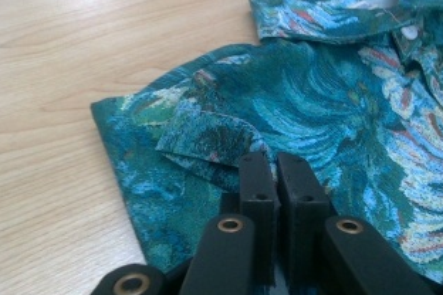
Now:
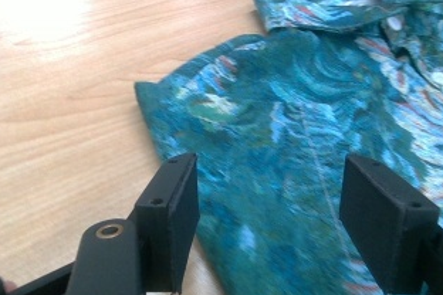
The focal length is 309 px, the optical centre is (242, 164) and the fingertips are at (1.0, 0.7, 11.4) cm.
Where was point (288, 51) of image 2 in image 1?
[277, 66]
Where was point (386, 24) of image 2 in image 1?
[398, 33]
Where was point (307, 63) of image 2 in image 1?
[298, 78]
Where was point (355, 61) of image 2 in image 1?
[353, 78]
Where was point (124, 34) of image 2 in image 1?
[108, 37]
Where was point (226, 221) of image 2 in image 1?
[179, 249]
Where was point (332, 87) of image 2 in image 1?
[323, 107]
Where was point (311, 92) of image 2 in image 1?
[298, 113]
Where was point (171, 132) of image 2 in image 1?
[120, 155]
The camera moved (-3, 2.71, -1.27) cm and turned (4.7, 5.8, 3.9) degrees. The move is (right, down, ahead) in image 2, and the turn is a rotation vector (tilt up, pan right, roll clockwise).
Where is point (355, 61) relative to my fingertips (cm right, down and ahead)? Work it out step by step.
In image 1: (353, 78)
Lens distortion: small
Corrected for the turn = (353, 78) rotated by (-4.7, -5.8, -3.9) degrees = (312, 101)
Shift in x = 312 - 355 = -43 px
Pixels from centre = 312 - 242 = 70 px
Depth = (focal length · move right - pixels from centre · move ahead) / shift = (309 · (-3) - 70 · (-1.27)) / (-43) = (-927 - (-88.9)) / (-43) = -838.1 / (-43) = 19.5 cm
Right of the camera = (x - centre x) · depth / focal length = (355 - 242) · 19.5 / 309 = 7.1 cm
Down from the camera = (y - centre y) · depth / focal length = (61 - 164) · 19.5 / 309 = -6.5 cm
From the fingertips = (right, down, depth) - fingertips = (7.1, -6.5, 19.5) - (1.0, 0.7, 11.4) = (6.1, -7.2, 8.1) cm
If I closed now, would that point be between the fingertips? no
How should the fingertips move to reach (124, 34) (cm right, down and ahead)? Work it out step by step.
In image 1: (108, 37)
Lens distortion: small
Corrected for the turn = (108, 37) rotated by (-4.7, -5.8, -3.9) degrees = (66, 71)
Shift in x = 66 - 124 = -58 px
Pixels from centre = 66 - 242 = -176 px
Depth = (focal length · move right - pixels from centre · move ahead) / shift = (309 · (-3) - (-176) · (-1.27)) / (-58) = (-927 - 223.52) / (-58) = -1150.52 / (-58) = 19.8 cm
Right of the camera = (x - centre x) · depth / focal length = (124 - 242) · 19.8 / 309 = -7.6 cm
Down from the camera = (y - centre y) · depth / focal length = (34 - 164) · 19.8 / 309 = -8.3 cm
From the fingertips = (right, down, depth) - fingertips = (-7.6, -8.3, 19.8) - (1.0, 0.7, 11.4) = (-8.6, -9.0, 8.4) cm
If I closed now, would that point be between the fingertips? no
